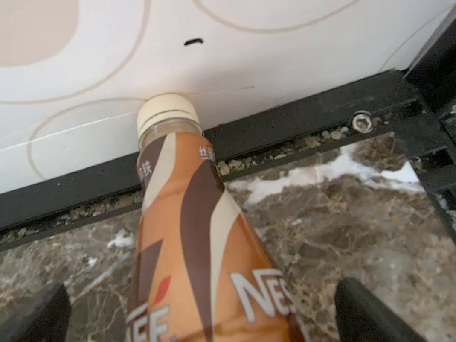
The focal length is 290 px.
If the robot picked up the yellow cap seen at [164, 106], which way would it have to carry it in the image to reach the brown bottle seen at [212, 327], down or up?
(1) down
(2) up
1
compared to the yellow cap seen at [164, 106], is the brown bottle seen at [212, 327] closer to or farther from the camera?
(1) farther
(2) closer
2
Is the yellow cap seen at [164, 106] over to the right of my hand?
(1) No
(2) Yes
1
